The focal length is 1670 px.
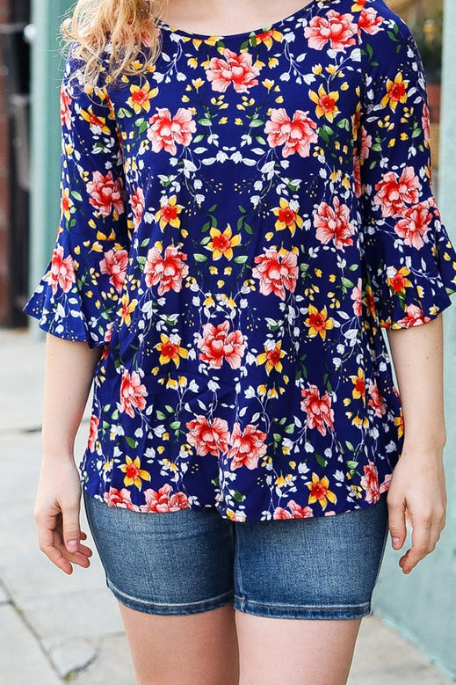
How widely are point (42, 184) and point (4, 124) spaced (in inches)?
24.0

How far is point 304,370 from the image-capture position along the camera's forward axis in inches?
89.8

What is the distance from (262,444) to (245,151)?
15.3 inches

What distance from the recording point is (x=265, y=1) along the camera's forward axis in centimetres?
231

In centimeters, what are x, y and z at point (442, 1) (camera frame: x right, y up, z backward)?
(56, 88, -441)

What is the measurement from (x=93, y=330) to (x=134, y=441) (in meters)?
0.18

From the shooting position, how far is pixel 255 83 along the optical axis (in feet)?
7.37

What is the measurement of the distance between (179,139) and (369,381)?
43 cm

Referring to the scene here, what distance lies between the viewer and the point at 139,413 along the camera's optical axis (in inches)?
91.0

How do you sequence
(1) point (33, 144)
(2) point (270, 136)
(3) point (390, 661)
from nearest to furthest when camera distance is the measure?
(2) point (270, 136) < (3) point (390, 661) < (1) point (33, 144)

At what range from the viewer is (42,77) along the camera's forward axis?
25.1ft

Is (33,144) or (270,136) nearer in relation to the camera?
(270,136)

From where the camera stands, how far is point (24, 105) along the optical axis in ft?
26.2

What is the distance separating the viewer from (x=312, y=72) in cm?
224

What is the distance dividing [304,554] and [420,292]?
397 mm

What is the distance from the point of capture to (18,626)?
462 centimetres

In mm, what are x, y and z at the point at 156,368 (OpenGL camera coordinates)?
(-98, -35, -2300)

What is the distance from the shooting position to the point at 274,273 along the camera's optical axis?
7.35ft

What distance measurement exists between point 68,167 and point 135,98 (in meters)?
0.16

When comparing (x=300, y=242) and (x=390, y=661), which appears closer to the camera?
(x=300, y=242)

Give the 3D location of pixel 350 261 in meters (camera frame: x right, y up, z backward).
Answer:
(0.17, 0.11, -2.31)

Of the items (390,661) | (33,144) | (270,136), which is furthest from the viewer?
(33,144)

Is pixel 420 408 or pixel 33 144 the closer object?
pixel 420 408
